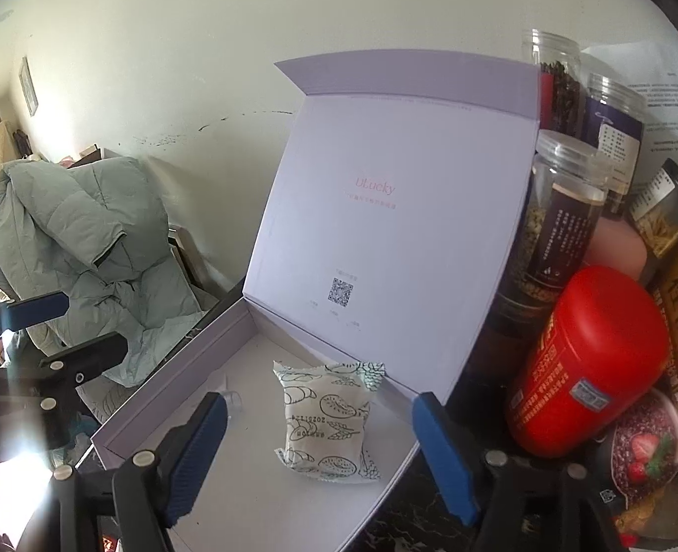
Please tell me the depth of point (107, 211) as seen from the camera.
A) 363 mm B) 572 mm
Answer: B) 572 mm
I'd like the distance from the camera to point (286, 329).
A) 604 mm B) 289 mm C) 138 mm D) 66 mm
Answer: B) 289 mm
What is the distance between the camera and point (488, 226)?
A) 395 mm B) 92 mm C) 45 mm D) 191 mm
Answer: D) 191 mm
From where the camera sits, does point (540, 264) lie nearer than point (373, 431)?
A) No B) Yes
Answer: B) Yes
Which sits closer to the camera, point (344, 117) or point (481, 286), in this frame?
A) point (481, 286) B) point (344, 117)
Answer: A) point (481, 286)
